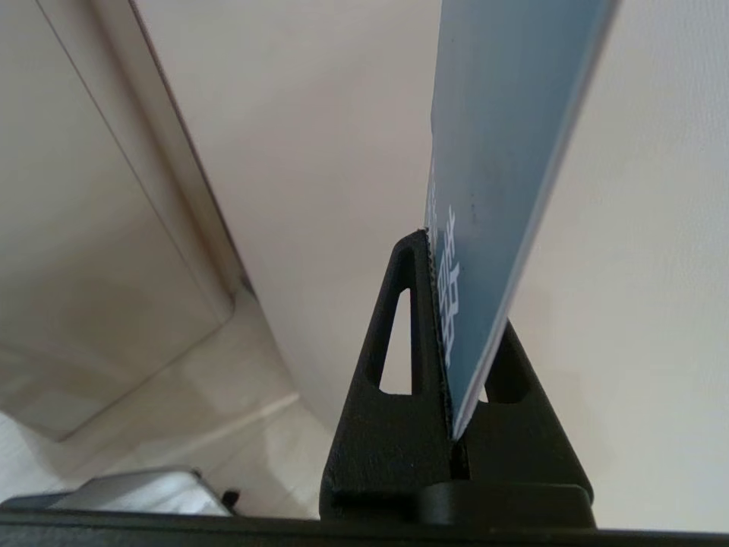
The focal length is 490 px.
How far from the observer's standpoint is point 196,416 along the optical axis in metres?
1.031

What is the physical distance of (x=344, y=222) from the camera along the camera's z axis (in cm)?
35.6

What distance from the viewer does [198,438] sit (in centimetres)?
100.7

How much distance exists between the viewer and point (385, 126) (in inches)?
10.01

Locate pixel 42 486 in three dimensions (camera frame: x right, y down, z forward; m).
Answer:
(-0.628, 0.416, 0.976)

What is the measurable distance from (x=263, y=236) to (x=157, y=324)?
608 mm

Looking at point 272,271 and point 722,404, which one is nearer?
point 722,404

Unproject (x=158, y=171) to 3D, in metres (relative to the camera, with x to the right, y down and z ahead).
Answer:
(-0.343, -0.170, 0.833)

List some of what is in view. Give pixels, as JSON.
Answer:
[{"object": "card", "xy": [496, 191]}]

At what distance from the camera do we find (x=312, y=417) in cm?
100.7

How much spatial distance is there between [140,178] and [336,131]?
0.637 metres

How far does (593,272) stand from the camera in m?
0.205

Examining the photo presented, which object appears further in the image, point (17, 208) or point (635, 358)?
point (17, 208)

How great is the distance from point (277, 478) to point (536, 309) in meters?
0.830

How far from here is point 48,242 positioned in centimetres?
76.8

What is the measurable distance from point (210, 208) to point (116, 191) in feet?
0.629

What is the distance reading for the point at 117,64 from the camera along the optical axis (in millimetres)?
703

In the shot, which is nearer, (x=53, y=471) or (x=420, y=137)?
(x=420, y=137)
